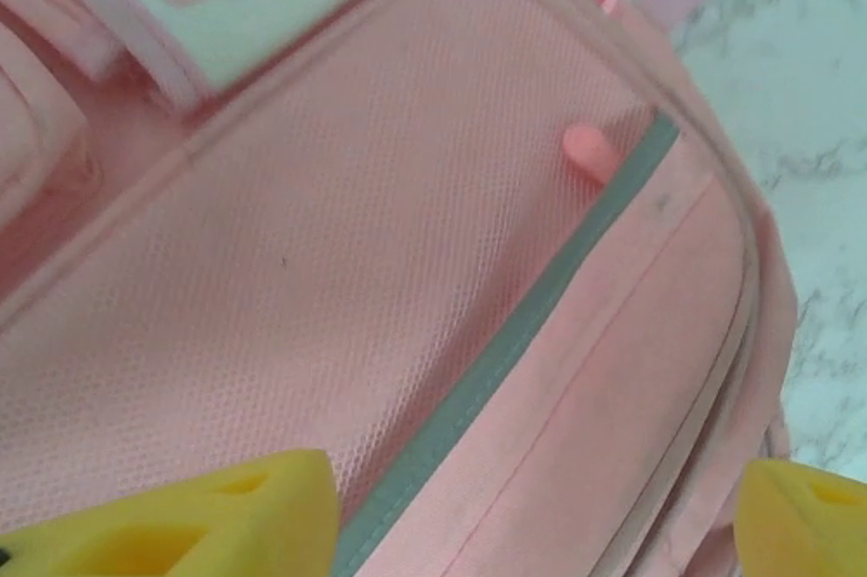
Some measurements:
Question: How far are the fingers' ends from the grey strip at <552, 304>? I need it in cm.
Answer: 10.8

